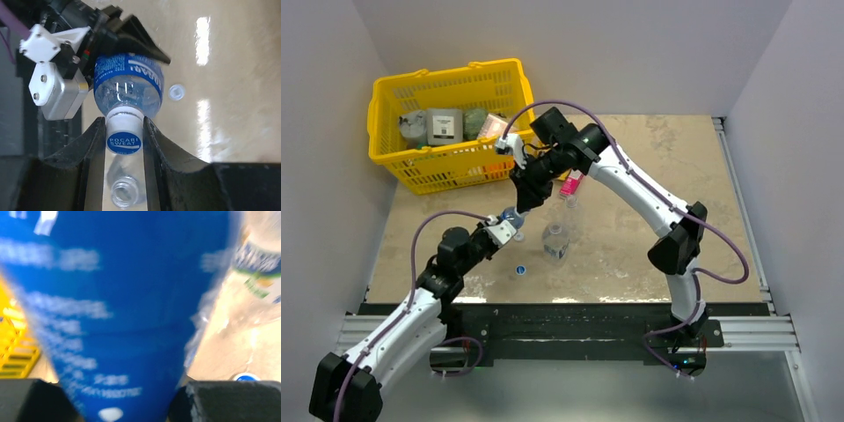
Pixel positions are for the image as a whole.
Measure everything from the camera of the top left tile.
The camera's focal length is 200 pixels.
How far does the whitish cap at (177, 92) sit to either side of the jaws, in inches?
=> right 3.7
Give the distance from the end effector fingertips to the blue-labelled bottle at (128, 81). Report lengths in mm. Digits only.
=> 35
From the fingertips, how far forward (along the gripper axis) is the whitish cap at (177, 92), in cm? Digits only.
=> 16.7
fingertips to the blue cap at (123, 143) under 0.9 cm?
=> no
